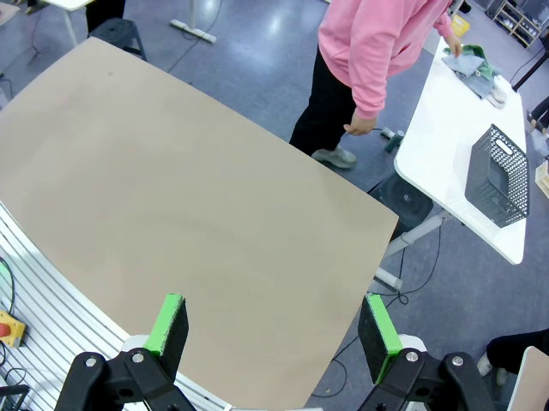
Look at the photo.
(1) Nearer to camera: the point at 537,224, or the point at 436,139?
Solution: point at 436,139
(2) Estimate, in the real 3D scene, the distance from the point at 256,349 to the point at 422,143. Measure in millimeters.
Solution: 791
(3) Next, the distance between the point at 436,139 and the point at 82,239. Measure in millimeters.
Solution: 1082
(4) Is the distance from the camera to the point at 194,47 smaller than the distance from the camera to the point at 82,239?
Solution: no
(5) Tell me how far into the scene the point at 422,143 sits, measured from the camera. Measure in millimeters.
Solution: 919
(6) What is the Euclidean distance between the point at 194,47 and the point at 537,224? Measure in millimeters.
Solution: 3355
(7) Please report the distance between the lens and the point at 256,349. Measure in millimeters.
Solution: 591
